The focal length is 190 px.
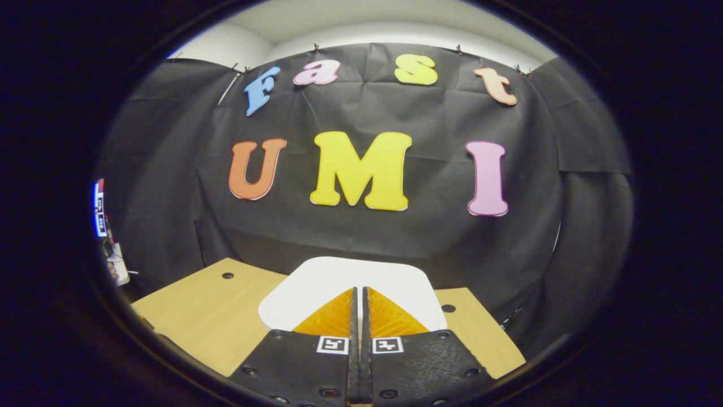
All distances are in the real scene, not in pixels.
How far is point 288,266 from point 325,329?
68.4cm

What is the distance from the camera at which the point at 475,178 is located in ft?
1.735

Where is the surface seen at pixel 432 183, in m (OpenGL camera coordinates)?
(0.230, 0.098, -0.576)

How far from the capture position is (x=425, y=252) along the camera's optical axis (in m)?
0.594

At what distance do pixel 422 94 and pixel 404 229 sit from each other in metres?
0.608

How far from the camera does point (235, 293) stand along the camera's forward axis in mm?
455

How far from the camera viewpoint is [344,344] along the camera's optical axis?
0.068 metres

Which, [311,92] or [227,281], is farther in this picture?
[311,92]

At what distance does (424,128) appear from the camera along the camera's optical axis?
569mm

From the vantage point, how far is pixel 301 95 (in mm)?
627

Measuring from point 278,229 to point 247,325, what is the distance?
1.461 feet

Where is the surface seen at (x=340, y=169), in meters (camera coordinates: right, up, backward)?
(-0.087, 0.164, -0.631)

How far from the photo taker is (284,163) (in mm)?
654

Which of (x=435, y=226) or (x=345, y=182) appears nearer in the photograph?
(x=435, y=226)

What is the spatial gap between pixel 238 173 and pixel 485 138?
3.449 feet

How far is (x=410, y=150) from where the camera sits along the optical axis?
583mm
